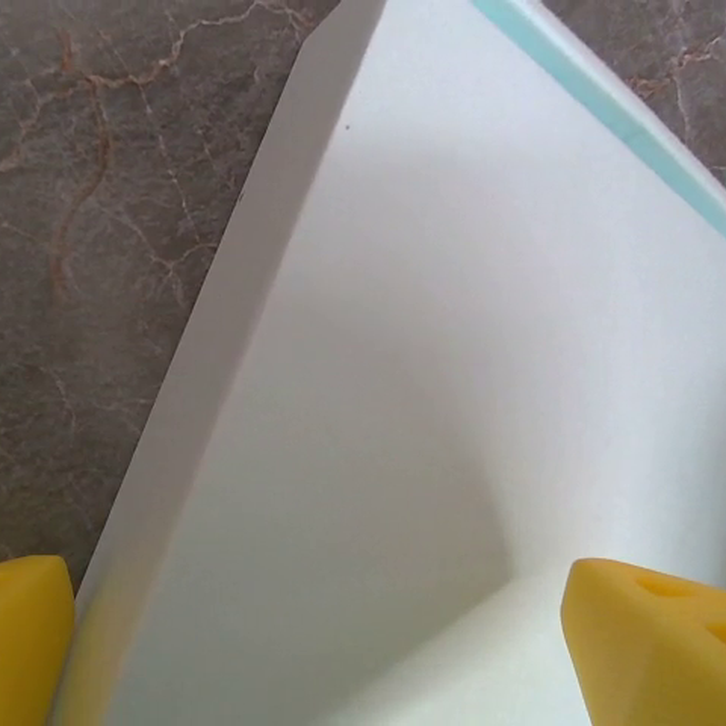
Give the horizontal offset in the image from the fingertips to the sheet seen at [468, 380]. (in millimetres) Right by 24 millimetres.
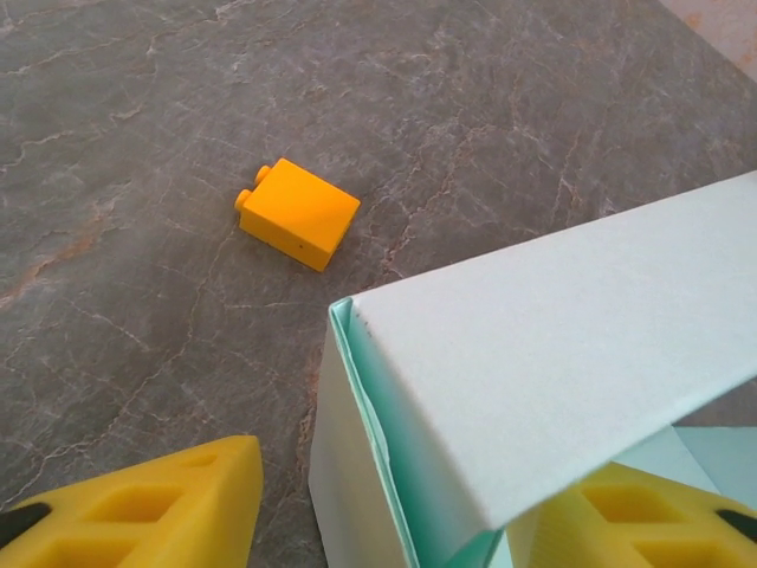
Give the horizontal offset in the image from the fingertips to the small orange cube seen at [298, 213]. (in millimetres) Left by 32 millimetres.
